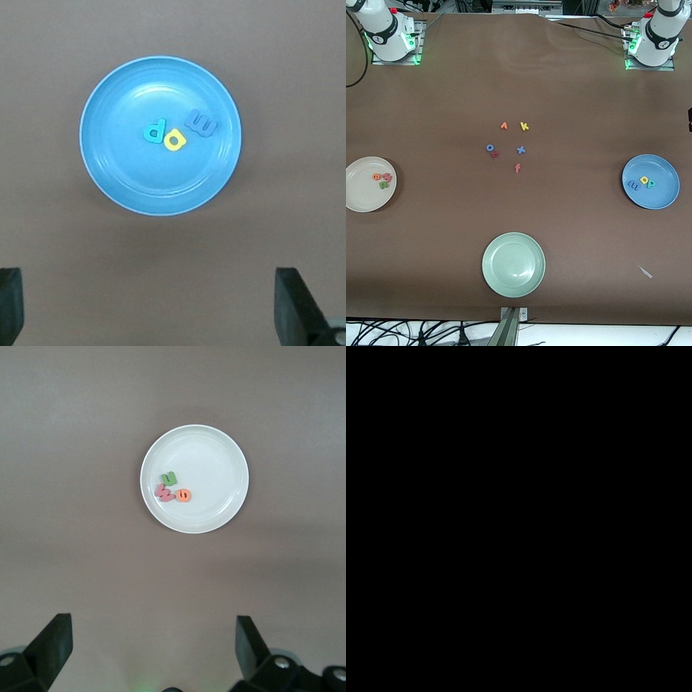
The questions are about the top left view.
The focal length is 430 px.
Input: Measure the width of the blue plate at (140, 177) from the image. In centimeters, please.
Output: approximately 20 cm
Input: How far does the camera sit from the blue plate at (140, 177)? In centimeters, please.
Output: approximately 55 cm
